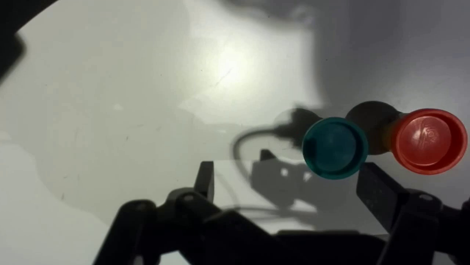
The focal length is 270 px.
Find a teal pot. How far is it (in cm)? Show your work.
Pixel: (335, 148)
Edges: (302, 148), (368, 148)
Size in the image = 368 − 302 = 66 px
Real size ≈ 5.1 cm
Distance = focal length × real size ÷ size in the image = 270 × 5.1 ÷ 66 = 20.9 cm
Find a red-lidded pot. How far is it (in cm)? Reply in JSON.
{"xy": [428, 141], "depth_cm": 20.8}
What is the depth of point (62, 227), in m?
0.337
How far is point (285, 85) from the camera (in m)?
0.269
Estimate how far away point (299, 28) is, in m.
0.258
